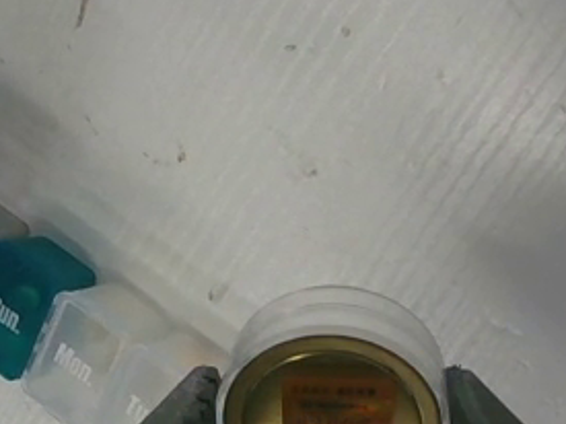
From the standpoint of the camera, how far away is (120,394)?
0.237m

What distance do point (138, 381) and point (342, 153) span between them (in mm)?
89

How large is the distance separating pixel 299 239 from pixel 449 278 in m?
0.045

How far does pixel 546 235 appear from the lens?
0.205 m

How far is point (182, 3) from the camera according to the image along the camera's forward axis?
24.2cm

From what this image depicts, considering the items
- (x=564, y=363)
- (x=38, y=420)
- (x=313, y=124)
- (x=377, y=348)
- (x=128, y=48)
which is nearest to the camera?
(x=377, y=348)

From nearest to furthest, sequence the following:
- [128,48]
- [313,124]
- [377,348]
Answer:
[377,348]
[313,124]
[128,48]

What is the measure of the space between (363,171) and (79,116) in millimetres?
95

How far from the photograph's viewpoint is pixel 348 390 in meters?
0.129

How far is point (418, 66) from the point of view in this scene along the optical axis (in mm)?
215

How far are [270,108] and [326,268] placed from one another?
48 millimetres

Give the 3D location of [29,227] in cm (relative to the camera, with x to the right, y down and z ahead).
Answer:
(-8.3, 0.6, 27.2)

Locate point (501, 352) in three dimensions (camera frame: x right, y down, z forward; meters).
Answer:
(0.059, 0.038, 0.212)

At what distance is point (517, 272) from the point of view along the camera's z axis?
0.684 feet

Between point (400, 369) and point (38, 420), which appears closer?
point (400, 369)

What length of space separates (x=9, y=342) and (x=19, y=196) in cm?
5.1

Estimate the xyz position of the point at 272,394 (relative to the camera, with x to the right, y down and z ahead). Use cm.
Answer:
(-0.2, 3.0, 13.1)

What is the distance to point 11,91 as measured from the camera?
27.0 cm

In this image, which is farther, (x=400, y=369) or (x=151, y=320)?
(x=151, y=320)

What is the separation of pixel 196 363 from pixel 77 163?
0.248 ft

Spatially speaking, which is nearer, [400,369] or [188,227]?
[400,369]

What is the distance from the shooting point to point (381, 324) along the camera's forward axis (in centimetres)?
13.1

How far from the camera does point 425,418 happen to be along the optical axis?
0.422ft
